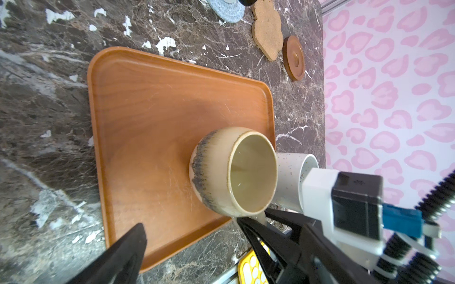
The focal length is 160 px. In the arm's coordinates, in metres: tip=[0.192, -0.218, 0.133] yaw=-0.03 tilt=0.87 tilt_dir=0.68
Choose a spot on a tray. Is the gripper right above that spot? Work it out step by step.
Tray: at (160, 101)
Going straight down, the gripper lands at: (149, 194)
Gap right in the picture: about 0.010 m
Gap up in the picture: about 0.103 m
Picture right, in the arm's axes = (cos(yaw), sin(yaw)) = (cos(-0.03), sin(-0.03)) = (1.000, -0.030)
Picture up, in the arm's axes = (-sin(yaw), cos(yaw)) = (0.030, 1.000)
Move = gap right * picture right + gap up * picture up = 0.010 * (1.000, -0.030) + 0.103 * (0.030, 1.000) = (0.013, 0.103) m
New position = tip + move = (0.192, -0.218) + (0.013, 0.103) = (0.205, -0.115) m
Distance to move = sqrt(0.013^2 + 0.103^2) = 0.104 m
Lined up (within 0.02 m)? 0.104 >= 0.02, so no
